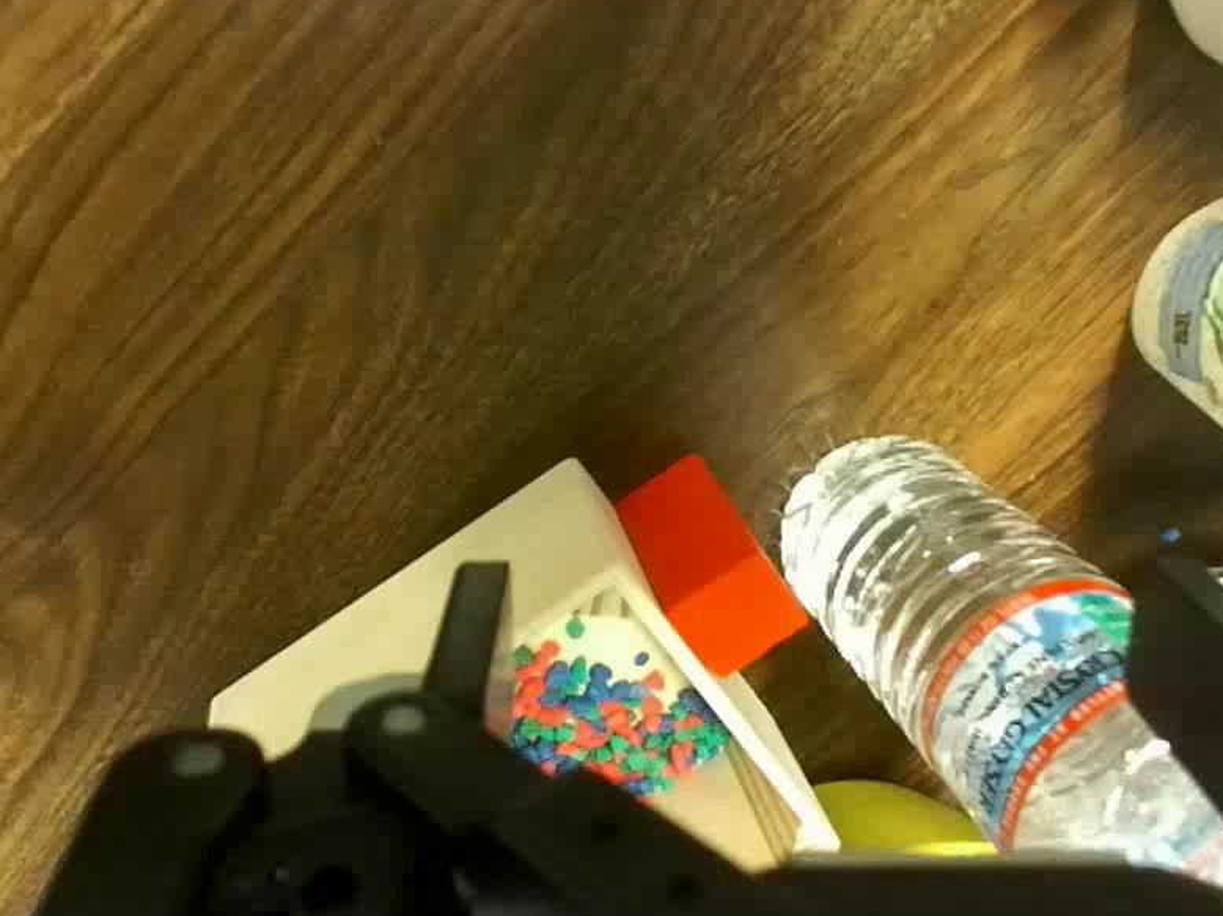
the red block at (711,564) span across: 0.03 metres
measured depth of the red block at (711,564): 0.30 metres
